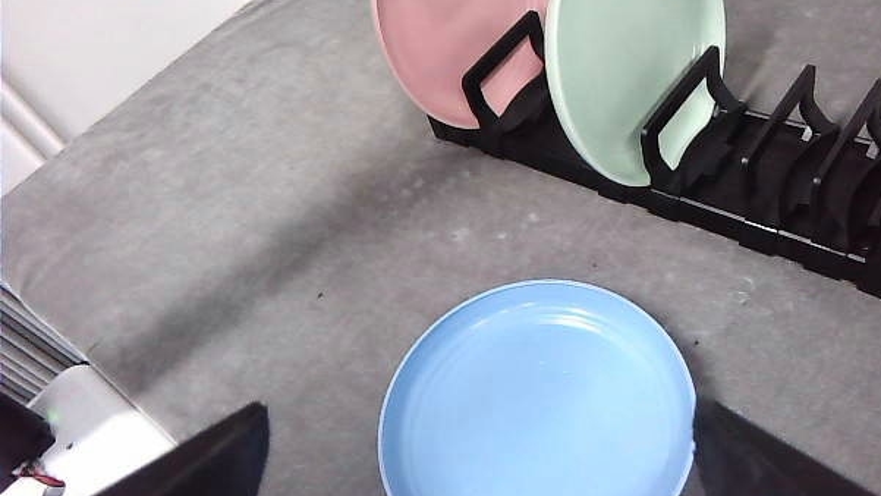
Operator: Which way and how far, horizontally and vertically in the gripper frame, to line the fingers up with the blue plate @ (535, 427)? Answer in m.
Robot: You'd move 0.035m right and 0.178m down.
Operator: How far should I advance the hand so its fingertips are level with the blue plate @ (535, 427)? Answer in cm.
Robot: Estimated 25.1cm.
